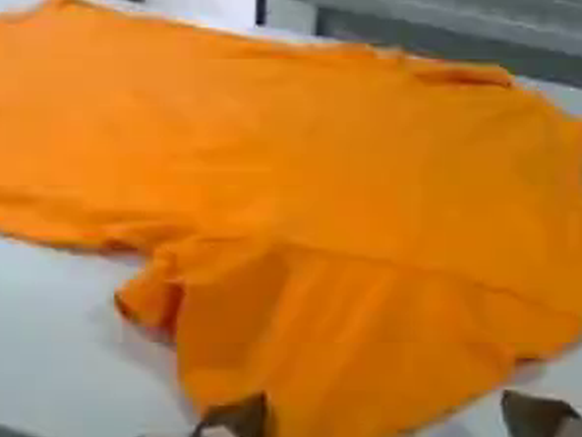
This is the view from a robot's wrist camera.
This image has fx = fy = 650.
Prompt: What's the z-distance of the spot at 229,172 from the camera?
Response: around 40.1 centimeters

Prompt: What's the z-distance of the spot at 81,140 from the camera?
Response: around 41.9 centimeters

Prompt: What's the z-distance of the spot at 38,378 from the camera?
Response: around 24.0 centimeters

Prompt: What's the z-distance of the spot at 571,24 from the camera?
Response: around 132.5 centimeters

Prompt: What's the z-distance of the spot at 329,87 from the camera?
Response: around 56.9 centimeters

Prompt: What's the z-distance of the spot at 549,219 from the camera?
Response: around 37.6 centimeters

